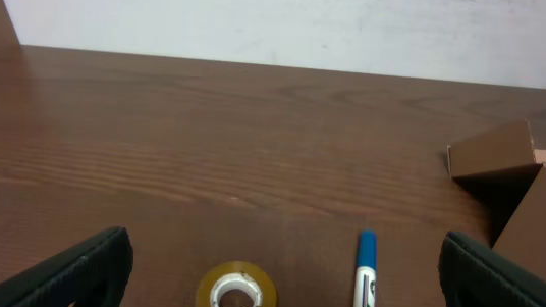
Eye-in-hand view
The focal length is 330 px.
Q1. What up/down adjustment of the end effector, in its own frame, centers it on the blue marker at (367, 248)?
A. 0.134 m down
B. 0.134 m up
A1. A. 0.134 m down

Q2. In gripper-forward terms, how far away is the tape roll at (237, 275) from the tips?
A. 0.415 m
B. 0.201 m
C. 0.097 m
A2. C. 0.097 m

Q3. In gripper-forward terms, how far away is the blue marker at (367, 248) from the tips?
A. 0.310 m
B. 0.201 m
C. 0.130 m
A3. C. 0.130 m

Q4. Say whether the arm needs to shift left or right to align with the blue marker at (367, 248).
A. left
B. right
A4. B. right

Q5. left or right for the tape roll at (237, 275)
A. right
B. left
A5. B. left

